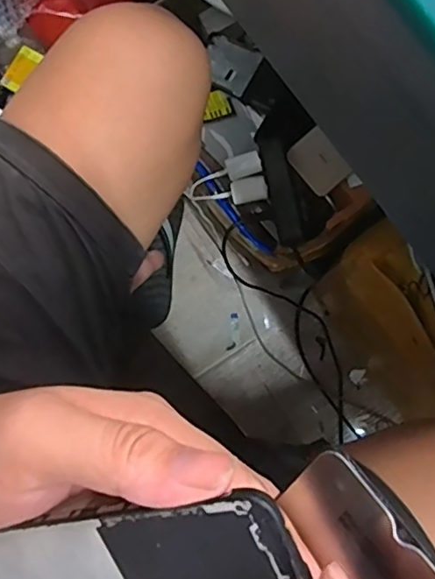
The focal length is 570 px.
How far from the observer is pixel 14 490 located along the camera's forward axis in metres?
0.190

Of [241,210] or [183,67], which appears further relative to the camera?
[241,210]

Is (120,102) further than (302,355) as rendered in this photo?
No

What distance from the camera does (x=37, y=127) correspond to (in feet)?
1.257

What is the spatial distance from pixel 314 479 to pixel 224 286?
2.416 ft

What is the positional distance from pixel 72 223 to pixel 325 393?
24.62 inches

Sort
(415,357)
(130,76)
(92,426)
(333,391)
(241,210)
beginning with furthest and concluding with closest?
(333,391) > (241,210) > (415,357) > (130,76) > (92,426)

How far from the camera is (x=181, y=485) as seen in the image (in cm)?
17.8

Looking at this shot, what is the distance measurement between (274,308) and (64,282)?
0.566m

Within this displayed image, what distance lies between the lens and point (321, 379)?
36.14 inches

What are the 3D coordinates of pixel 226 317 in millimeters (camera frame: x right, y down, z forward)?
(15, 44, 936)

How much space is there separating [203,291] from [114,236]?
52.4cm

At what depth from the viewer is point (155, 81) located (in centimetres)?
38.9

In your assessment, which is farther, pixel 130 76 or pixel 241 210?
pixel 241 210

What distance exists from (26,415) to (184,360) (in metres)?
0.740

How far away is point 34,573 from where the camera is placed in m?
0.220

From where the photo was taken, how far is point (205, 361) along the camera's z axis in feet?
3.037

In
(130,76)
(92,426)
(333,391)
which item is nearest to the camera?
(92,426)

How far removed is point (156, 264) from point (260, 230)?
21.7 centimetres

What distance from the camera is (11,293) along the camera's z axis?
397mm

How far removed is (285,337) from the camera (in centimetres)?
92.6

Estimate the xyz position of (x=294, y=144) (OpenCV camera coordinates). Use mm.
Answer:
(98, -186, 710)

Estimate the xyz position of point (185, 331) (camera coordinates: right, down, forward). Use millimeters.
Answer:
(-52, 67, 936)
